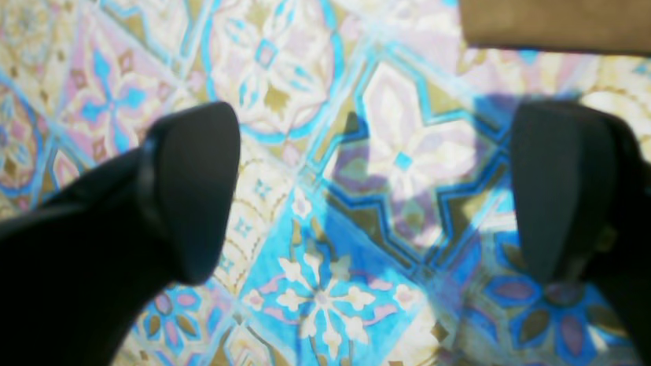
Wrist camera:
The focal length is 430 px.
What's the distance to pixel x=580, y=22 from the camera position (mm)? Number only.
145
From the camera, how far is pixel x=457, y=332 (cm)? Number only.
20.3
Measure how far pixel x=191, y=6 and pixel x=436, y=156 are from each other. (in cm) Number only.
16.1
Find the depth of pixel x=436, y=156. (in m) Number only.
0.191
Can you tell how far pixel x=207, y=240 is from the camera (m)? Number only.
0.092
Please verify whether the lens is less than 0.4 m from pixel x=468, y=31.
Yes
